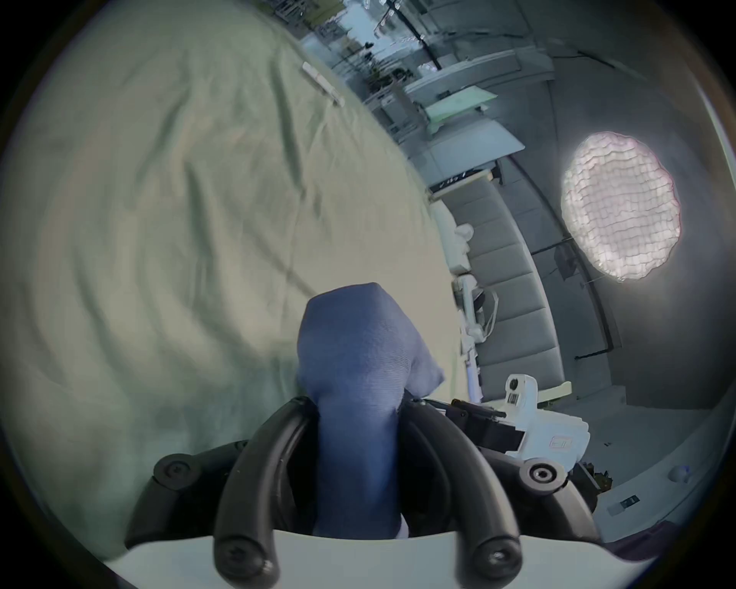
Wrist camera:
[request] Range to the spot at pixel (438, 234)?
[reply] Estimated at 80.6 cm.
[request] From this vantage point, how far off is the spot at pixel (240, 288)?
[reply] Approximately 12.4 cm.
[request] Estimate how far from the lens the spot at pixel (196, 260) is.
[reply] Estimated at 10.1 cm.
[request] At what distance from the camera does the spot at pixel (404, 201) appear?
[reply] 53.8 cm or so.
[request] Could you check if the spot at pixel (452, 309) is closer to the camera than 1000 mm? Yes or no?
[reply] yes
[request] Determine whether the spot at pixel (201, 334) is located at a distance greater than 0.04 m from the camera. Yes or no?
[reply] yes
